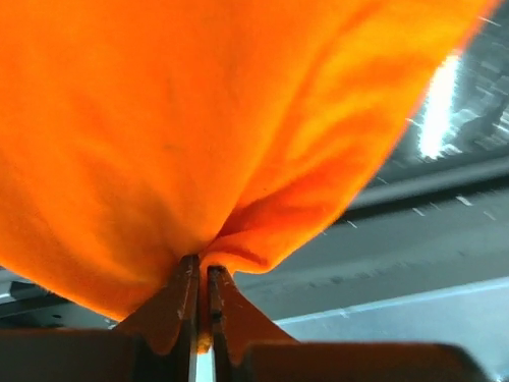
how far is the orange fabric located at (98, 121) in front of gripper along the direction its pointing ~0.035 m
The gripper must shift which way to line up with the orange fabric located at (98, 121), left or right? left
